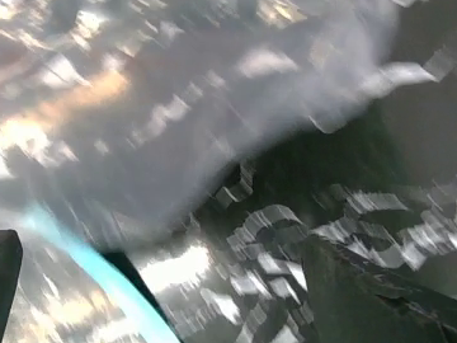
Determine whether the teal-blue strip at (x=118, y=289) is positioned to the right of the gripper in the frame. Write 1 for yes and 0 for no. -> 0
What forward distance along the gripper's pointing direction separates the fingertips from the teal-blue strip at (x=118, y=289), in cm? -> About 5.3 centimetres.
